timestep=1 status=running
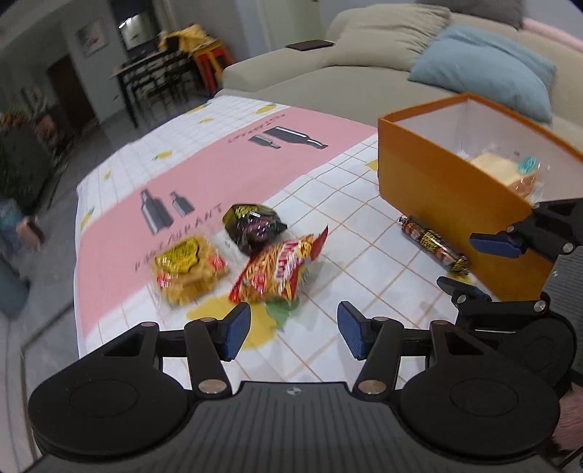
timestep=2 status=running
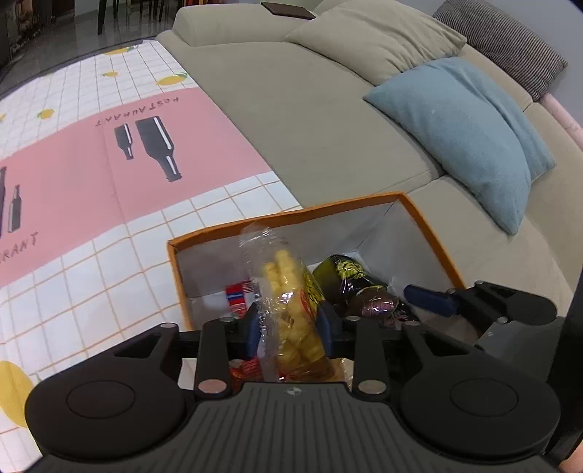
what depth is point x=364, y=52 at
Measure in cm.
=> Roughly 57.7 centimetres from the viewpoint.
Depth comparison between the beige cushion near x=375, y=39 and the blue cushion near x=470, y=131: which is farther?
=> The beige cushion is farther.
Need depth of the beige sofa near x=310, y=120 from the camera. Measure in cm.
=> Depth: 45.6 centimetres.
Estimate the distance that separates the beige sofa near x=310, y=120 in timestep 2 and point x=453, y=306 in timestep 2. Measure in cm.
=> Estimated: 40.0 centimetres.
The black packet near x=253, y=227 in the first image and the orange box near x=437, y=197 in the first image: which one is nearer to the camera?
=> Looks like the orange box.
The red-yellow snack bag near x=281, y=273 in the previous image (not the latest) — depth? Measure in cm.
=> Depth: 22.7 centimetres.
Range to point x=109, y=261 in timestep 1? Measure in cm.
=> I'd estimate 37.4 centimetres.
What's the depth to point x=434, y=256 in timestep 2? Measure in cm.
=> It's roughly 22.1 centimetres from the lens.
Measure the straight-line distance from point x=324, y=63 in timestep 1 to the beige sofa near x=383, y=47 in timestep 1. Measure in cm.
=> I'd say 28.0 centimetres.
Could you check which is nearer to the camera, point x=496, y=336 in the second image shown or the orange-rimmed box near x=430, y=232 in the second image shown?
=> Point x=496, y=336 in the second image shown, by the look of it.
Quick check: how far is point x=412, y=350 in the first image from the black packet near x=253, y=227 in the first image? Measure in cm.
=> About 24.4 centimetres apart.
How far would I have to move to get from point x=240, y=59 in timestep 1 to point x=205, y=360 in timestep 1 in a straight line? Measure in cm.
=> They're about 286.1 centimetres apart.
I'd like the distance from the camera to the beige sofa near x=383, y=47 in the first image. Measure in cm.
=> The camera is 71.9 centimetres from the beige sofa near x=383, y=47 in the first image.
